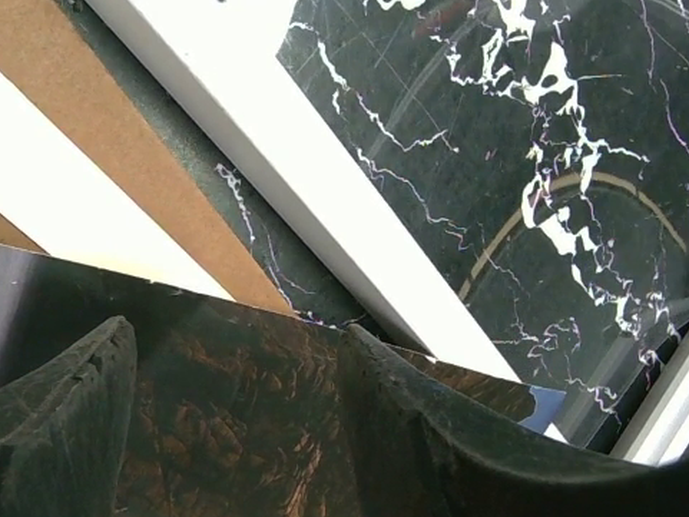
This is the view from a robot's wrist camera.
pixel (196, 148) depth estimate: 17 centimetres
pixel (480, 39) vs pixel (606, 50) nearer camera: pixel (480, 39)
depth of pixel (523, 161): 26 centimetres
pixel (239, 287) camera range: 19 centimetres
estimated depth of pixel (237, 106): 15 centimetres
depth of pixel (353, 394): 13 centimetres
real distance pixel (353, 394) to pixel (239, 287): 8 centimetres
